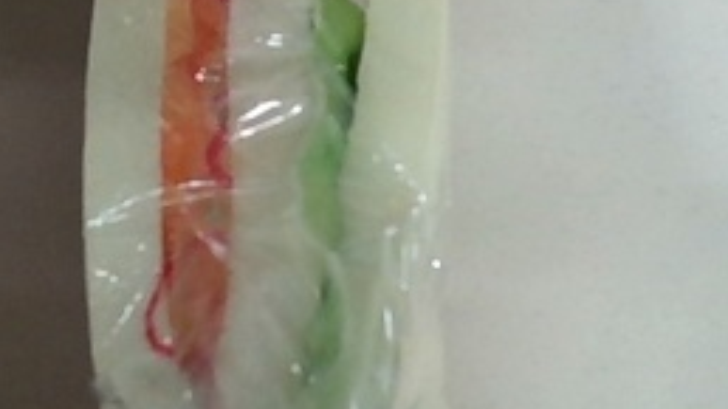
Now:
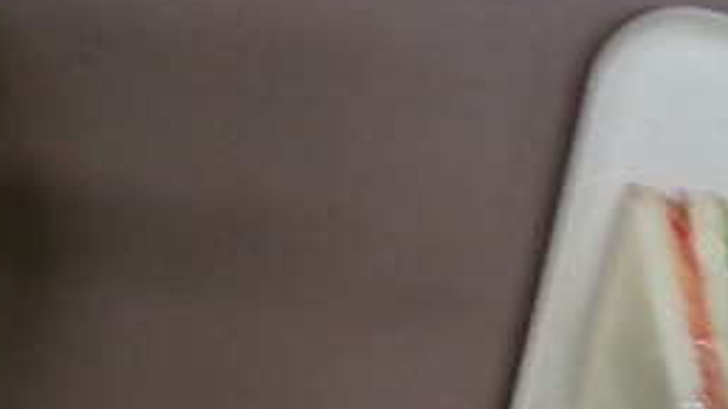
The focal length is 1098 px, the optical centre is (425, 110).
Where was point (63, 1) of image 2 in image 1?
out of view
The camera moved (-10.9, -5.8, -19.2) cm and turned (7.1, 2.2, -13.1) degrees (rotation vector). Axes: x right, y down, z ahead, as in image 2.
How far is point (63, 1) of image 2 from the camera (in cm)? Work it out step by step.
Same point in image 1: out of view, so can't triangulate
Estimated depth ≈ 39.1 cm
